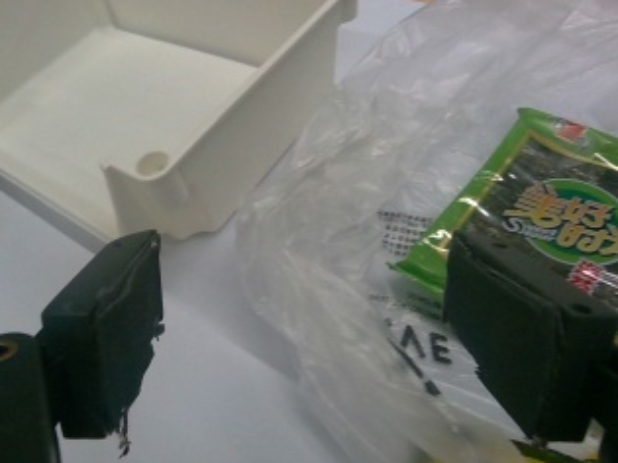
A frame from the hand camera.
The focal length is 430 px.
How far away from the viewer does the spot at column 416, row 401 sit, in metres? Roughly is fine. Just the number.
0.16
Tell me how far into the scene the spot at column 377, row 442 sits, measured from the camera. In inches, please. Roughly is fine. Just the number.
6
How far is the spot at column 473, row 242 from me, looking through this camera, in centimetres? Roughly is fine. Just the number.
9
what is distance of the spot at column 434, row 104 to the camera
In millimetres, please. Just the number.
255
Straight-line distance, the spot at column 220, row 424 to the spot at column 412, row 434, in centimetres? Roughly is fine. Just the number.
10
